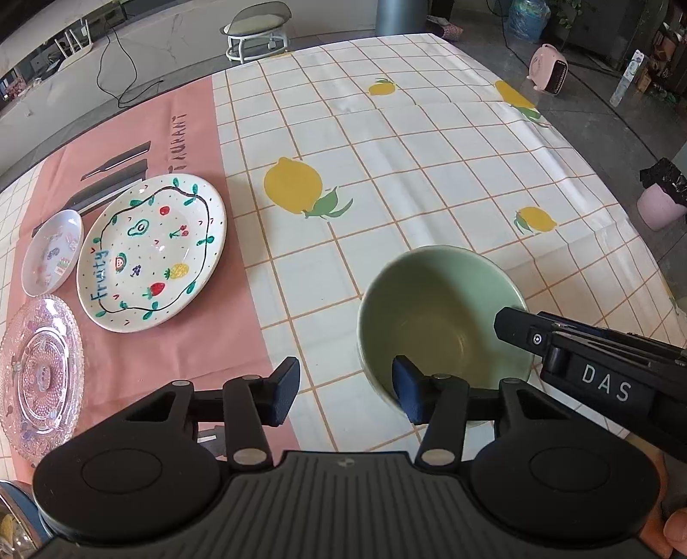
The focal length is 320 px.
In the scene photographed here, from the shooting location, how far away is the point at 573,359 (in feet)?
0.306

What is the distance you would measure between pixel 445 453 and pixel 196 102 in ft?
1.389

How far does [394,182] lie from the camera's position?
26.3 centimetres

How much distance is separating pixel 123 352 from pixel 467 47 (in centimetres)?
189.0

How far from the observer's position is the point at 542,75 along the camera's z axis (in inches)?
41.52

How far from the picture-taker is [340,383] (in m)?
0.193

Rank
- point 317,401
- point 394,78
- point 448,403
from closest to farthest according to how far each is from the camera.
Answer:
point 448,403
point 317,401
point 394,78

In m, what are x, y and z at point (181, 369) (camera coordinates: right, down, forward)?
(-0.110, 0.055, 0.191)

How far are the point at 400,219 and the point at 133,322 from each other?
8.50 inches

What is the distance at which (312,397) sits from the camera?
0.189 meters

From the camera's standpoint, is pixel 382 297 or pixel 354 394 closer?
pixel 382 297

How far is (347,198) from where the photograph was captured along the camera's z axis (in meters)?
0.254

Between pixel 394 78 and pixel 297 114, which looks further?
pixel 394 78

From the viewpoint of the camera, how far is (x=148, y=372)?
0.188 m

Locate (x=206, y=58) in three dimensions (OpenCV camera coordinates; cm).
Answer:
(-64.8, -107.1, 111.9)

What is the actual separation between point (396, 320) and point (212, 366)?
0.398 feet

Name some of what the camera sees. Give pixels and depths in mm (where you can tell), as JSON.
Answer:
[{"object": "round stool", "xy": [257, 32], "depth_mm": 929}, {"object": "pink heater", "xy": [549, 69], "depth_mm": 990}, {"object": "pink placemat", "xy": [171, 344], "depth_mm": 198}, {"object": "pink pot", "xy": [659, 206]}, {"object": "table", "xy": [429, 128], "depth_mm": 298}]

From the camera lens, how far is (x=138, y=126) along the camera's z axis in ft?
1.006
